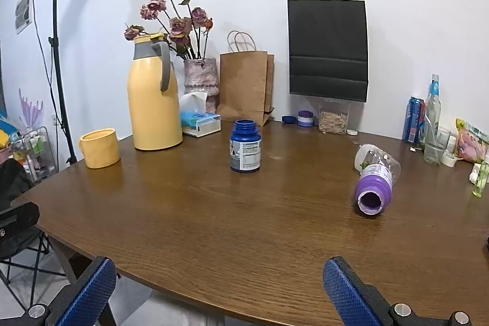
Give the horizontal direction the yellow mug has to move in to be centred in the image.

right

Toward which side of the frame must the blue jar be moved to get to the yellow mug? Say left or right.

left

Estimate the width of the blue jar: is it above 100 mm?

nope

